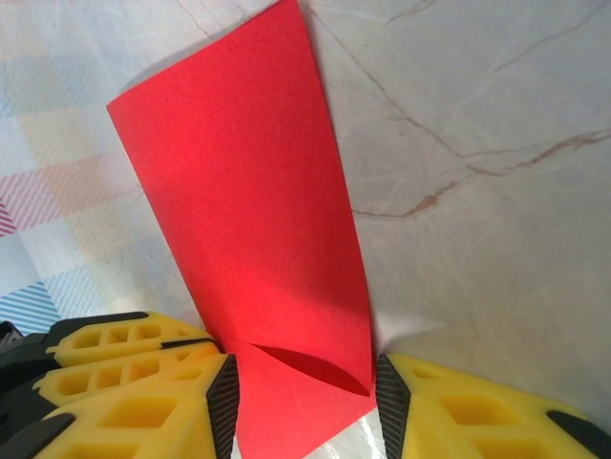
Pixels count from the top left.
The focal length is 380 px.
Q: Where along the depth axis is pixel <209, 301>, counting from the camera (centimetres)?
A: Approx. 15 cm.
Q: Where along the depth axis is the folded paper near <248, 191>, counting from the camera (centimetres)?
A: Approx. 10 cm.
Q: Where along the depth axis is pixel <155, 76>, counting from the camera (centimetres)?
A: Approx. 12 cm.
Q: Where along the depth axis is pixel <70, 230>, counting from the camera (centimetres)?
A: Approx. 29 cm.
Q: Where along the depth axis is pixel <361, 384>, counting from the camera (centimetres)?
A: Approx. 10 cm.
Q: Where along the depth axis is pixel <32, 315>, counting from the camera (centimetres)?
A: Approx. 60 cm.
